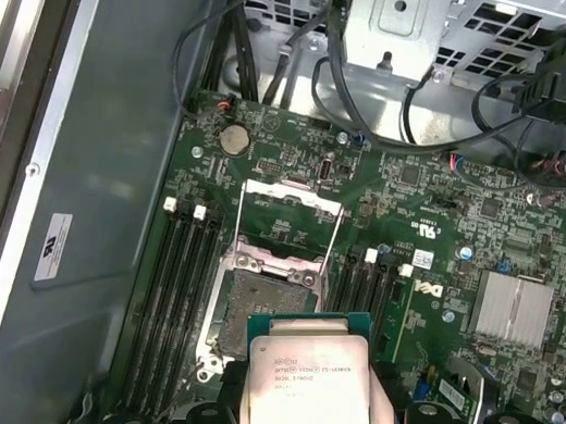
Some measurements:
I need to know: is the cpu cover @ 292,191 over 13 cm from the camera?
Yes

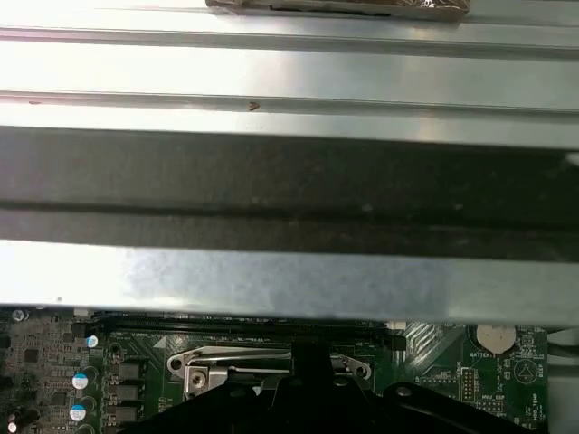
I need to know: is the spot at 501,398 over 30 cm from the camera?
No

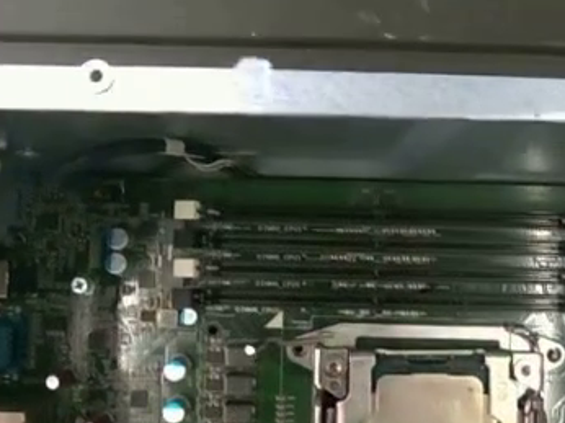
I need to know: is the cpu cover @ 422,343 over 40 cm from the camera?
No

